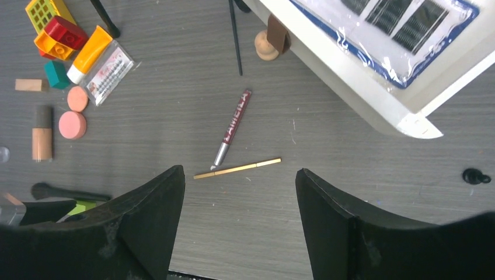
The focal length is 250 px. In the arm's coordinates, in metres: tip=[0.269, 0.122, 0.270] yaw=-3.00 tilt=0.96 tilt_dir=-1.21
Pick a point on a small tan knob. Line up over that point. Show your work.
Small tan knob: at (267, 52)
Spot straight below the gripper: (289, 162)
Error right in the picture: about -0.027 m
Error up in the picture: about 0.162 m
Picture right, in the arm's axes = (cos(yaw), sin(yaw)) = (cos(-3.00), sin(-3.00)) = (-0.990, -0.141)
Picture up, in the arm's axes = (-sin(yaw), cos(yaw)) = (0.141, -0.990)
Move = error right * picture right + error up * picture up = -0.027 * (-0.990, -0.141) + 0.162 * (0.141, -0.990) = (0.050, -0.157) m
New position = tip + move = (0.269, 0.122) + (0.050, -0.157) = (0.319, -0.035) m
Length of the move = sqrt(0.050^2 + (-0.157)^2) = 0.165 m
Lined up already (within 0.02 m)? 0.165 >= 0.02, so no
